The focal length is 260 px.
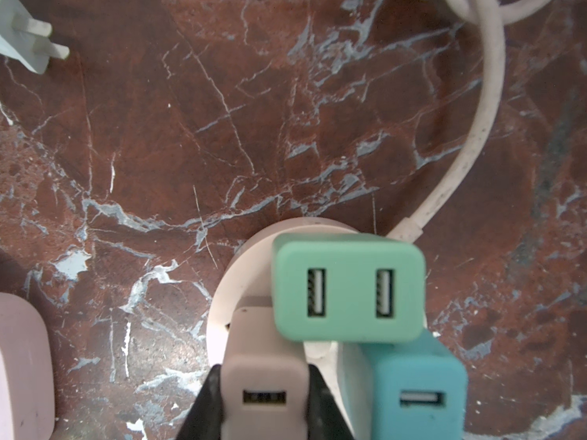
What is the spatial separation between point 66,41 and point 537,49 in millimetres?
237

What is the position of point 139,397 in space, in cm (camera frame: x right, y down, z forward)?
(-9.3, 10.0, 14.8)

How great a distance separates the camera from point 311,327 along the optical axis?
0.074m

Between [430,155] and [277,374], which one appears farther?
[430,155]

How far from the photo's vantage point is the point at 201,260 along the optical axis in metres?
0.143

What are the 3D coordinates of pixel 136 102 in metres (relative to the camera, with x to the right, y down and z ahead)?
(-0.083, -0.058, 0.132)

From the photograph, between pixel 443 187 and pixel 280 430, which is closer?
pixel 280 430

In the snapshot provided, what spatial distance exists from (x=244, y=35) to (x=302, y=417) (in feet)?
0.507

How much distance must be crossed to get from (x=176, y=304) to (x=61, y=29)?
0.489 ft

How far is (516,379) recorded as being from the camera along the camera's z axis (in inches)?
6.53

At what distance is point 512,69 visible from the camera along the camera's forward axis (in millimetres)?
148

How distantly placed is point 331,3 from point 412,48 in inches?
1.78

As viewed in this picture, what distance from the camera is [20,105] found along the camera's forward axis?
0.126 metres

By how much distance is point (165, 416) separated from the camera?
0.495ft

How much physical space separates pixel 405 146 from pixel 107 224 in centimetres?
16.6

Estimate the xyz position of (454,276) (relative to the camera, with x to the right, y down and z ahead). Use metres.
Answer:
(0.086, 0.029, 0.157)

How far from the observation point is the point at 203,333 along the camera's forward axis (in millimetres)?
148

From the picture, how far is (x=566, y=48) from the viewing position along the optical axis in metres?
0.149

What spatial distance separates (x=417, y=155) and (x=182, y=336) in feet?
0.523

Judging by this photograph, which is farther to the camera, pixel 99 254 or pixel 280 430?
pixel 99 254

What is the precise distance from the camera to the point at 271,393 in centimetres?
7.6
